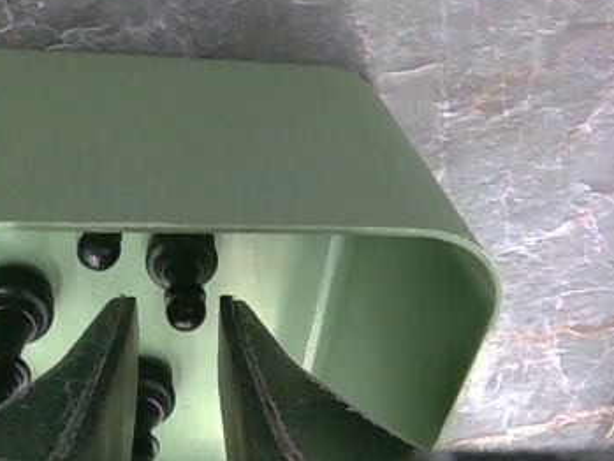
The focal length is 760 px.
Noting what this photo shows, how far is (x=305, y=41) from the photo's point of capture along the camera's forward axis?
0.145 m

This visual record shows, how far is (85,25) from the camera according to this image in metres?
0.134

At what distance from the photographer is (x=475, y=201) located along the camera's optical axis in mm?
174

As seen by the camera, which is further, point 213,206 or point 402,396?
point 402,396

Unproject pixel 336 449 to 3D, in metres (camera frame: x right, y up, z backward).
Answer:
(0.003, -0.022, -0.078)

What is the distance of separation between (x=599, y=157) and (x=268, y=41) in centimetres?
7.8

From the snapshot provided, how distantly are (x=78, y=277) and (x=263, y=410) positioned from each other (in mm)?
86

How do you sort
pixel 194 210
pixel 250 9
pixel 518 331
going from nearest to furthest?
1. pixel 194 210
2. pixel 250 9
3. pixel 518 331

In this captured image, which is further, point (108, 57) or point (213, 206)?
point (108, 57)

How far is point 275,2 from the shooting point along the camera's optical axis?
0.457ft

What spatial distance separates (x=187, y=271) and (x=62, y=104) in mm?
55

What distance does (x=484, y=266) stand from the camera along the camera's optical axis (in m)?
0.105

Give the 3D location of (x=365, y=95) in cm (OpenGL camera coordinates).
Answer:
(1.0, 2.3, -13.5)

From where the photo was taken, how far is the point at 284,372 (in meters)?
0.104

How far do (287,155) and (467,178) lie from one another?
0.071 meters

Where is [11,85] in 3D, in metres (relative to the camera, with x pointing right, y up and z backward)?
(-0.047, 0.023, -0.115)

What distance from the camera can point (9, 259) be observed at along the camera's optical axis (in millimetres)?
158

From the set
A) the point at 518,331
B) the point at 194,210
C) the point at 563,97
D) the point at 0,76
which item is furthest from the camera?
the point at 518,331

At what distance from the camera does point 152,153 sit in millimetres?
103

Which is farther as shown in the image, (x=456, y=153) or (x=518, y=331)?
(x=518, y=331)

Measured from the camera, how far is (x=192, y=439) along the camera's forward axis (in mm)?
202

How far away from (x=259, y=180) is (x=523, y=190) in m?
0.091

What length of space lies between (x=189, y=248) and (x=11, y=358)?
43mm
